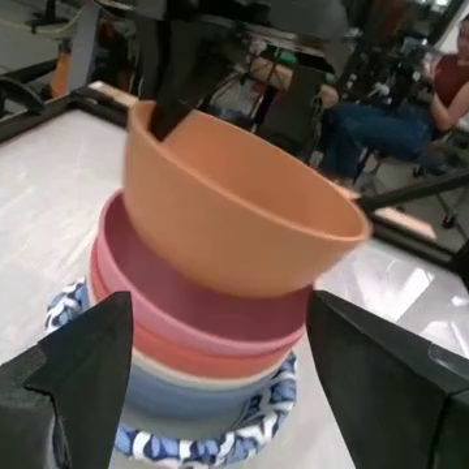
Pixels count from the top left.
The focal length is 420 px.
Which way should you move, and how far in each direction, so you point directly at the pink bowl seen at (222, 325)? 0.010 m right / 0.061 m down.
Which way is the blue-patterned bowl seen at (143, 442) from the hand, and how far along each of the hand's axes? 0.032 m left / 0.133 m down / 0.086 m forward.
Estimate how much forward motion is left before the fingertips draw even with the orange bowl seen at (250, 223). 0.074 m.
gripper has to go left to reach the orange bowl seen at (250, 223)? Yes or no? No.
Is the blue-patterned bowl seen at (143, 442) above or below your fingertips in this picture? Below.
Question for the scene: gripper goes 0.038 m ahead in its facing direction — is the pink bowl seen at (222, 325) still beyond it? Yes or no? Yes.
